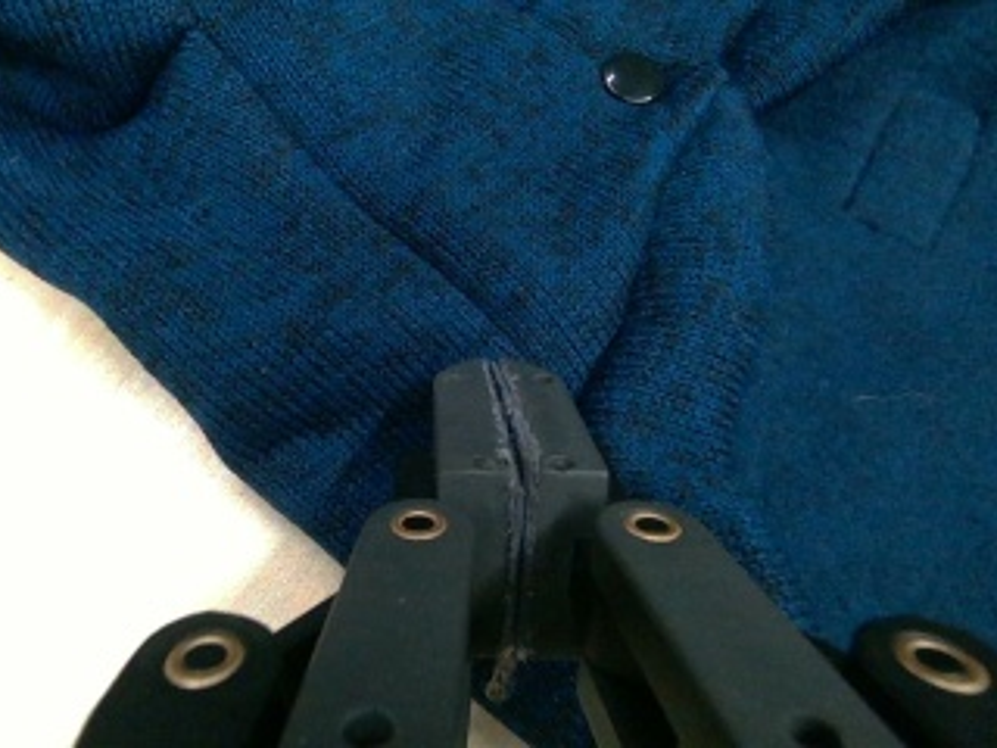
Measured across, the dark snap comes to 1.3 centimetres.
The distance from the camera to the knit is 11.8 centimetres.
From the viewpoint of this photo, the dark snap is 13.4 centimetres away.
